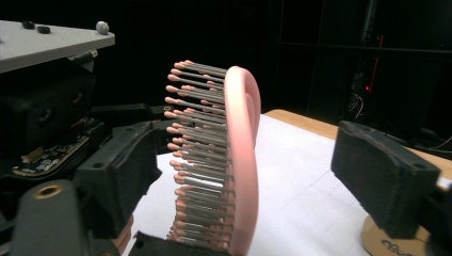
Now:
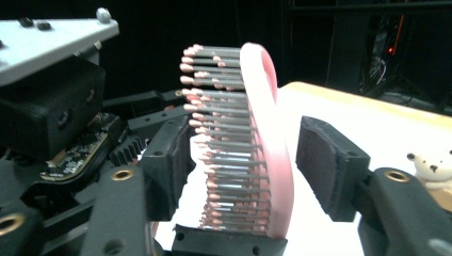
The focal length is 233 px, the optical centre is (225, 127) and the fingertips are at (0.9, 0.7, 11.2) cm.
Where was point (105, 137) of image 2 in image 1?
[85, 140]
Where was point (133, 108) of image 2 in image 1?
[120, 117]
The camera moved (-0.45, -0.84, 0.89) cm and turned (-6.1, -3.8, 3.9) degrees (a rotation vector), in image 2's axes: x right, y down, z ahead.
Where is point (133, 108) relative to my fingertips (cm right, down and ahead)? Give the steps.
Match in image 1: (120, 117)
Lens distortion: small
Without the rotation = (120, 117) rotated by (6.1, 3.8, -3.9) degrees = (136, 99)
Disparity in y = 99 - 108 = -9 px, too small to triangulate
Estimated depth: about 14.7 cm
Right of the camera = (x - centre x) * depth / focal length = (133 - 225) * 14.7 / 233 = -5.8 cm
Down from the camera = (y - centre y) * depth / focal length = (108 - 127) * 14.7 / 233 = -1.2 cm
Offset = (right, down, depth) - fingertips = (-5.8, -1.2, 14.7) - (0.9, 0.7, 11.2) = (-6.7, -1.9, 3.5) cm
Is that point where the fingertips would close? no
